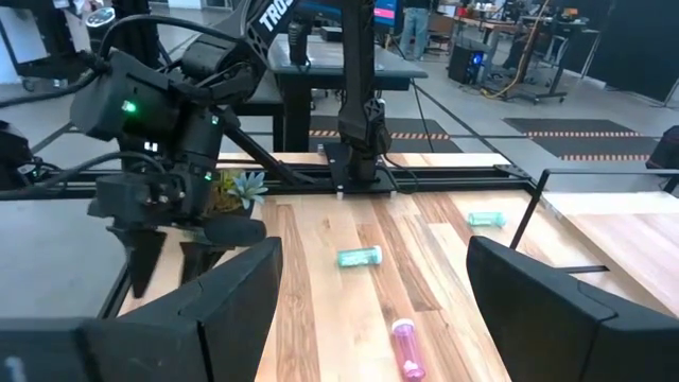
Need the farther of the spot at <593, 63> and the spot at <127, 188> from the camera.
spot at <593, 63>
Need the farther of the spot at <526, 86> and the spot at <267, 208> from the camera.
spot at <526, 86>
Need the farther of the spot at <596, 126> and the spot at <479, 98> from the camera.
spot at <479, 98>
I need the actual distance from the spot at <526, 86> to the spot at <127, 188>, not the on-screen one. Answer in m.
5.33
